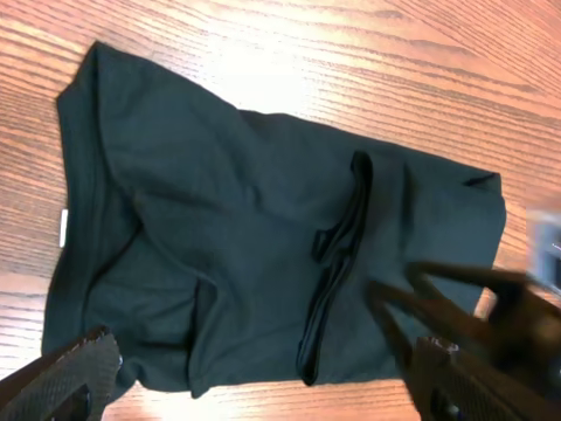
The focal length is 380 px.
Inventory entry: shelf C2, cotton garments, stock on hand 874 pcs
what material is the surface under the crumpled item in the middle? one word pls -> Wood
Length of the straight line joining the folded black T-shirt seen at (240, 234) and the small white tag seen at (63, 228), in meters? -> around 0.128 meters
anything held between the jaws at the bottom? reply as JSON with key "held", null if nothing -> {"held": null}
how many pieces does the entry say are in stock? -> The entry lists 874 pcs in stock.
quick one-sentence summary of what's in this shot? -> A dark, rumpled piece of fabric that looks like a garment lies on a wood-grain surface, with black gripper parts showing at the bottom and right edges.
